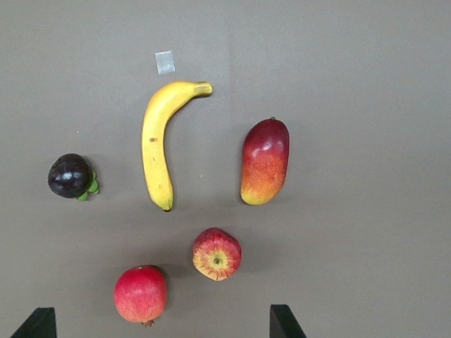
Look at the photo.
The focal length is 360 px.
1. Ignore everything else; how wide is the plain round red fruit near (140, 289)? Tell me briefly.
The estimated width of the plain round red fruit near (140, 289) is 2.9 inches.
